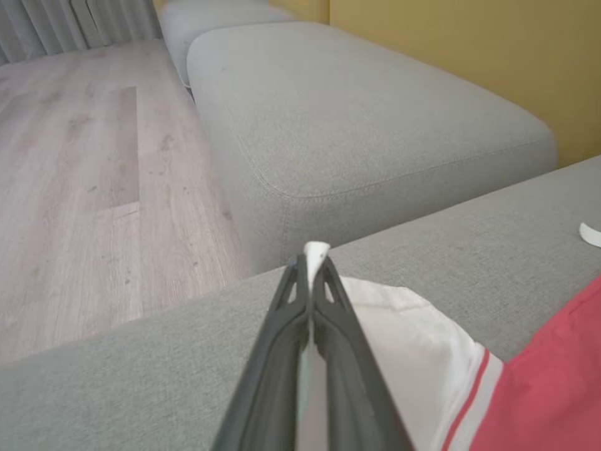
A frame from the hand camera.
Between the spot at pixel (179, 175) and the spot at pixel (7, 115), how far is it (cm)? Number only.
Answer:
126.1
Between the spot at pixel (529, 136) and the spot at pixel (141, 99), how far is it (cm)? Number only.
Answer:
172.7
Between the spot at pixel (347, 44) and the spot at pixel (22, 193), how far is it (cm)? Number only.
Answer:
115.0
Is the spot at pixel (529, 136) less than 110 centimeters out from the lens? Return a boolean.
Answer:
true
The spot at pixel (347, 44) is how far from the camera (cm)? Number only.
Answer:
87.3
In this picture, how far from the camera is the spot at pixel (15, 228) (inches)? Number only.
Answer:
34.7
